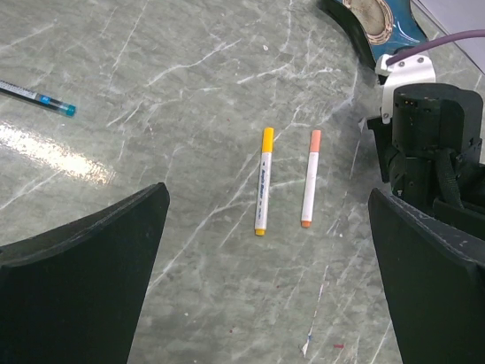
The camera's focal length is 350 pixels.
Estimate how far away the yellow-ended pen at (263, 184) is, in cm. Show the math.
Real size ≈ 12.4 cm
Edge pixels: (259, 235), (269, 127)
Size in the image = sqrt((269 - 259)^2 + (235 - 127)^2) = 108 px
Distance from the camera = focal length * real size / size in the image = 350 * 12.4 / 108 = 40.2 cm
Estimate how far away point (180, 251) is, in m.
0.337
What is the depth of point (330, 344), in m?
0.407
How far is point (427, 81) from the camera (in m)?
0.361
